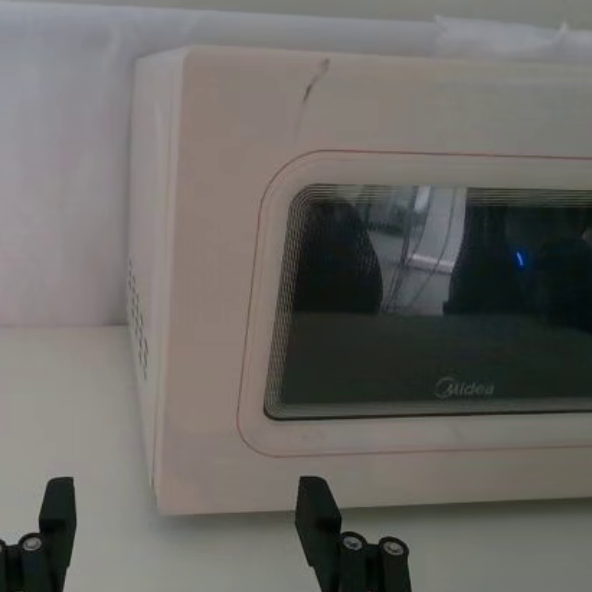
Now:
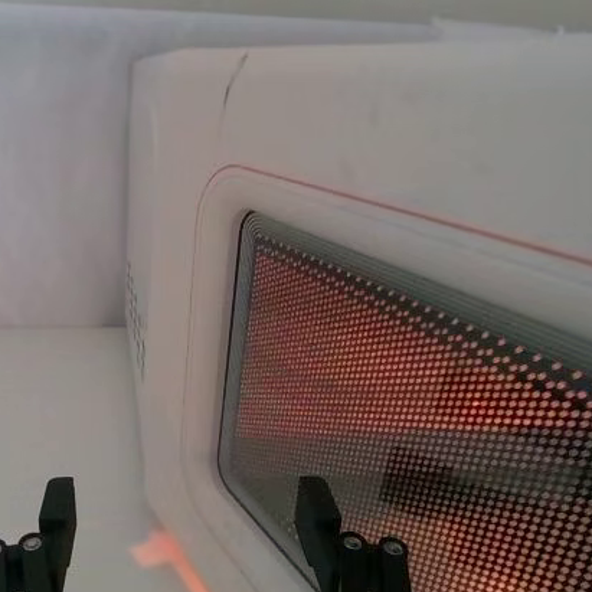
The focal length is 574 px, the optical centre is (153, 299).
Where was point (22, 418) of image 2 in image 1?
[24, 417]
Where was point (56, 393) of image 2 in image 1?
[58, 393]
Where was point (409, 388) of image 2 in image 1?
moved
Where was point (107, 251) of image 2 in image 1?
[108, 250]
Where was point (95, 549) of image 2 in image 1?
[99, 549]
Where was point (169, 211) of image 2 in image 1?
[174, 207]
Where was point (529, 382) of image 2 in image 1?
moved
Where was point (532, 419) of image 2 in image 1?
moved
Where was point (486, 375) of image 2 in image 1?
moved
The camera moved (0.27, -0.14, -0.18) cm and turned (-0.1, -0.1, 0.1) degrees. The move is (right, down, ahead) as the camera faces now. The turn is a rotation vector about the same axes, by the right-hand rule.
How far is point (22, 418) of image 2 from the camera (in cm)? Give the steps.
Same point in image 1: (24, 417)
Lens distortion: small
Without the rotation = (24, 417) rotated by (0.1, 0.1, -0.1) degrees = (25, 416)
Disparity in x = 25 - 22 = 3 px, too small to triangulate
Depth by eye: about 42.9 cm
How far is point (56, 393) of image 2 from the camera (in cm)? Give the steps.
Same point in image 1: (58, 393)
Lens distortion: small
Without the rotation = (58, 393) rotated by (0.1, 0.1, -0.1) degrees = (59, 392)
Disparity in x = 59 - 56 = 3 px, too small to triangulate
Depth by eye: about 46.1 cm
